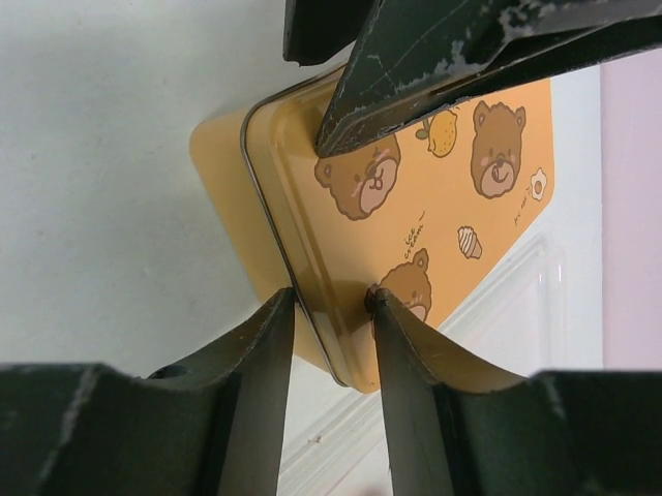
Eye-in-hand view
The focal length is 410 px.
Euclidean distance the spot at <342, 230> to the spot at <476, 175> (mm):
88
the spot at <363, 45> → the spot at <68, 28> length (mm):
106
the spot at <244, 295> distance from the spot at <121, 380> (mm):
145
camera depth of the spot at <363, 45> (mm):
87
camera depth of the spot at <342, 230> (mm):
134
distance from camera to the spot at <278, 23> (mm):
178
the spot at <476, 175> depth (mm):
188
